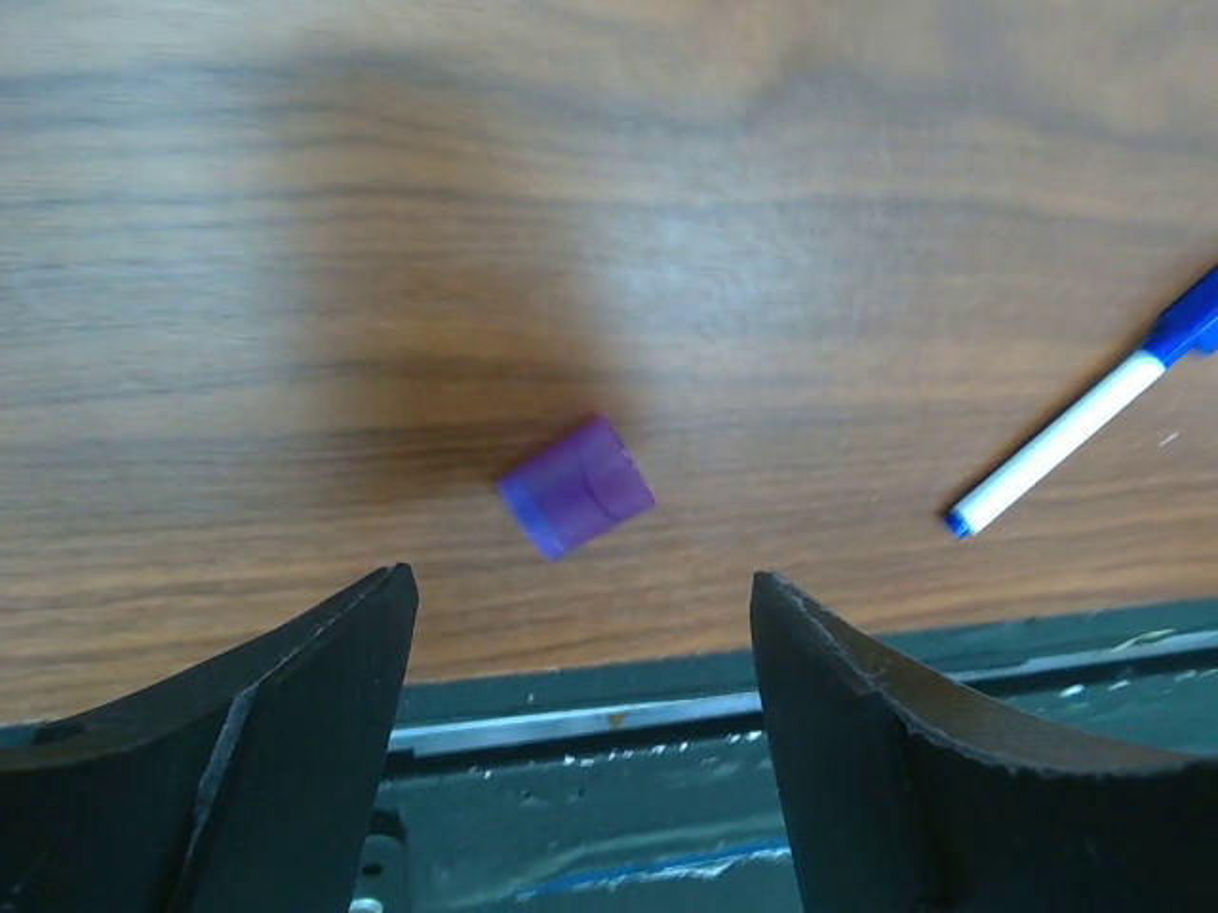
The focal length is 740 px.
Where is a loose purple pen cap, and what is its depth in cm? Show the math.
Location: (577, 489)
Edge pixels: (519, 524), (631, 456)
Size in the image = sqrt((631 - 519)^2 + (524 - 456)^2) = 131 px
Physical size: about 3.1 cm
Distance from the camera = focal length * physical size / size in the image = 740 * 3.1 / 131 = 17.5 cm
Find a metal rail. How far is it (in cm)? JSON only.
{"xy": [627, 723], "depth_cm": 23.9}
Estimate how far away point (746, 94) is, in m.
0.154
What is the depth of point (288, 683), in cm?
9.1
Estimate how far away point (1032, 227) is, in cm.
18.6
